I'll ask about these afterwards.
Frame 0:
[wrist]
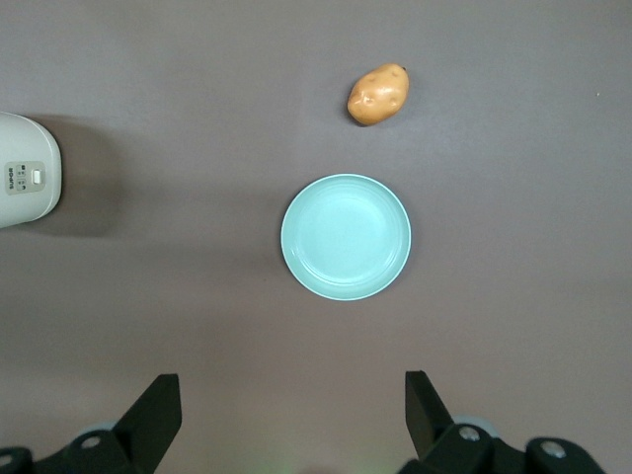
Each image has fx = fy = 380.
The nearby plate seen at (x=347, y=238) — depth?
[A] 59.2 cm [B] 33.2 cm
A
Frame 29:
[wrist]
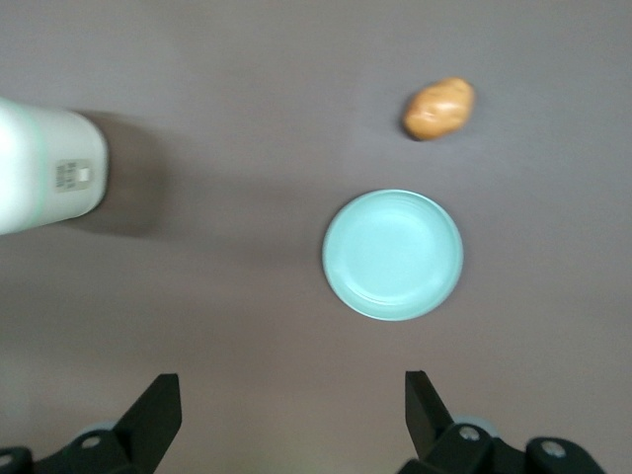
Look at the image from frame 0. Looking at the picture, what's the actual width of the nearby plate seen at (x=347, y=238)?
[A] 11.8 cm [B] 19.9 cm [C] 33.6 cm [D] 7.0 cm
B
